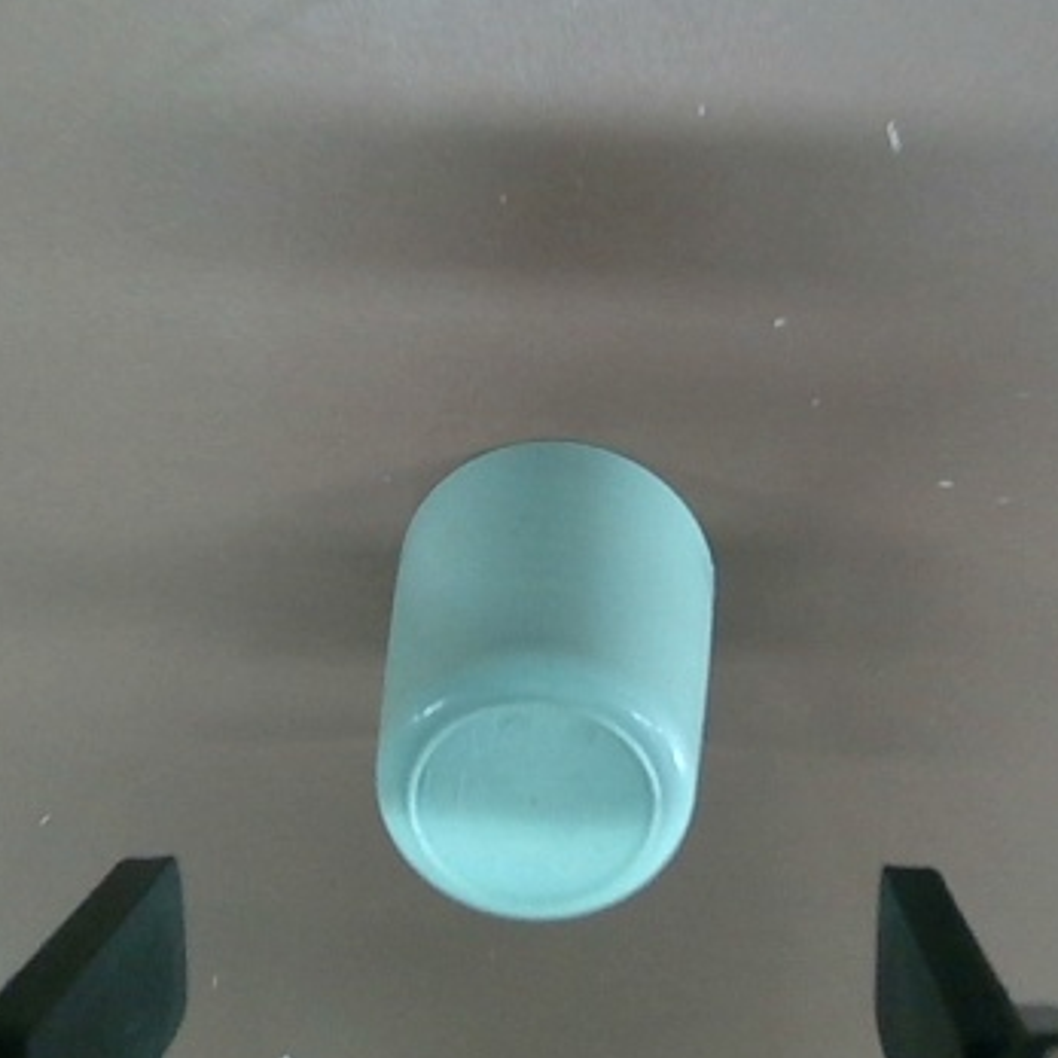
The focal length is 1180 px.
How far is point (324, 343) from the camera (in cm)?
26.0
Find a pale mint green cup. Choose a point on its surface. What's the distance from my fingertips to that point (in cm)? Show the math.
Where the fingertips would meet: at (542, 894), depth ≈ 16.4 cm
Pale mint green cup: at (556, 580), depth ≈ 22.2 cm
Ahead = object depth - fingertip depth = 22.2 - 16.4 = 5.8 cm
Right of the fingertips ≈ -0.1 cm
Down from the fingertips ≈ -3.8 cm
Distance = √(ahead² + right² + down²) = √(5.8² + (-0.1)² + (-3.8)²) = 6.9 cm
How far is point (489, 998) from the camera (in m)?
0.327
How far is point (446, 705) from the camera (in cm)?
19.5
